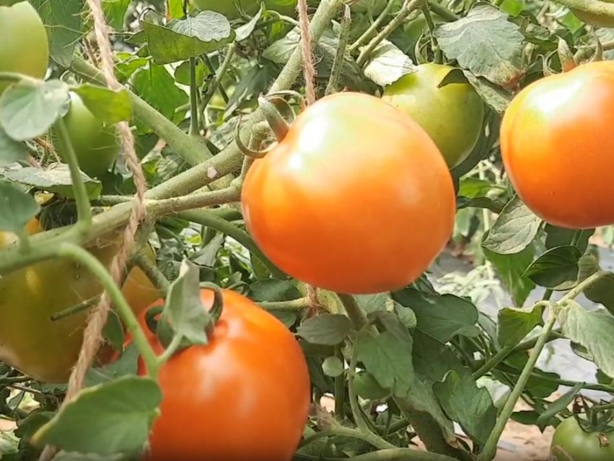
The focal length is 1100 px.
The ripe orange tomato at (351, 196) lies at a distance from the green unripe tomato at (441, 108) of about 18.9 cm.
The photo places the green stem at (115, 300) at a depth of 33.2 cm.
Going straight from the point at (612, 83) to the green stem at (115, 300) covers 23.2 cm.
